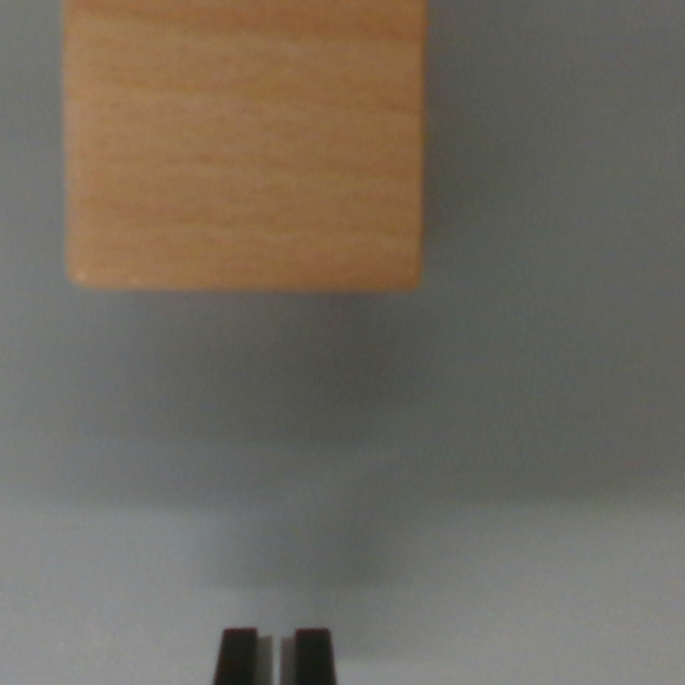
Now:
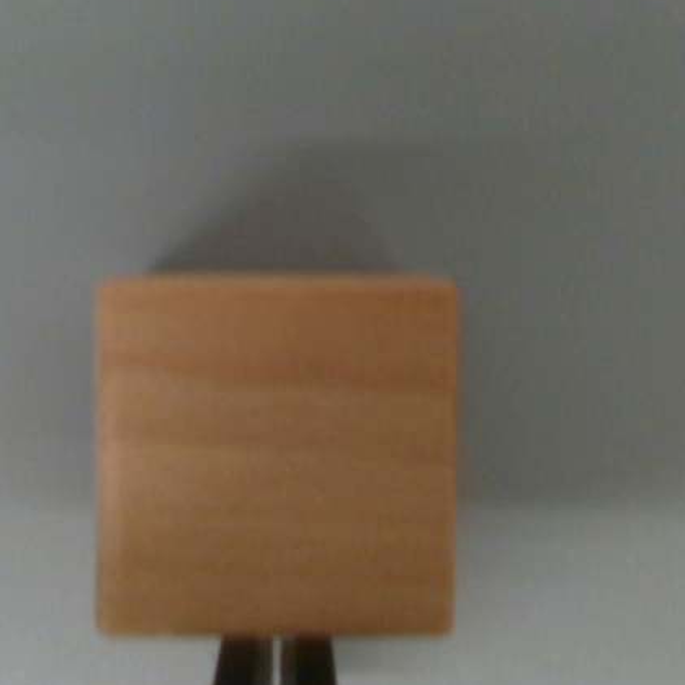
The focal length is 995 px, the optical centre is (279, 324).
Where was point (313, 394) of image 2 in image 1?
[280, 40]
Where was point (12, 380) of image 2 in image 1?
out of view
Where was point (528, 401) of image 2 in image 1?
[502, 141]
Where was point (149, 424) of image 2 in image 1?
[115, 71]
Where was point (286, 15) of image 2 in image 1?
out of view
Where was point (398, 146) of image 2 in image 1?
out of view
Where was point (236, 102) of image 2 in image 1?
out of view
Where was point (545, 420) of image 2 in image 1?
[518, 162]
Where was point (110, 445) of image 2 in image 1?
[76, 93]
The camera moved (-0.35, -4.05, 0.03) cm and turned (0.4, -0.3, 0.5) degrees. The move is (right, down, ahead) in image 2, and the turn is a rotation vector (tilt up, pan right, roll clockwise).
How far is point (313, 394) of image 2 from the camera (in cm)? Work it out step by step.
Match in image 1: (280, 40)
Lens distortion: small
With the camera's turn undone = (280, 40) rotated by (-0.4, 0.3, -0.5) degrees = (283, 47)
Shift in y = 47 − 394 = -347 px
Pixels from centre = 47 − 324 = -277 px
Depth = (focal length × move down − pixels from centre × move ahead) ÷ shift = (995 × (-4.05) − (-277) × 0.03) ÷ (-347) = (-4029.75 − (-8.31)) ÷ (-347) = -4021.44 ÷ (-347) = 11.6 cm
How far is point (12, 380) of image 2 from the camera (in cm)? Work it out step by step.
Match in image 1: out of view, so can't triangulate
Depth by eye ≈ 15.7 cm
